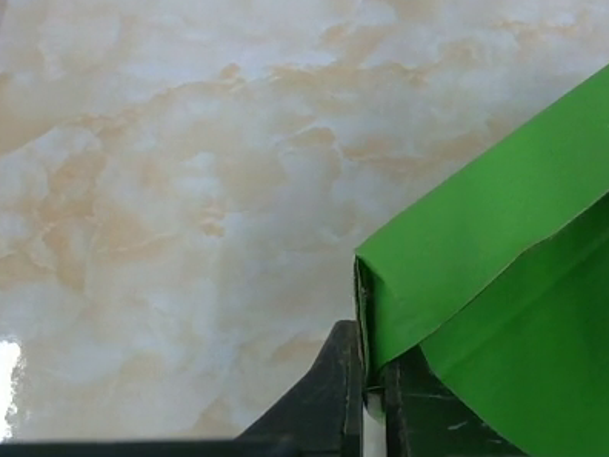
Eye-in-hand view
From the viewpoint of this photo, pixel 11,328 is 186 mm away.
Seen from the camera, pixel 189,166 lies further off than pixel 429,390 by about 103 mm.
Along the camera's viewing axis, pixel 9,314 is 187 mm out.
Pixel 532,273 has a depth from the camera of 185 mm.
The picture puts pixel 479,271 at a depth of 113 mm.
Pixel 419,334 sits 110 mm from the camera.
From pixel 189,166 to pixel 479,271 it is 114 mm.
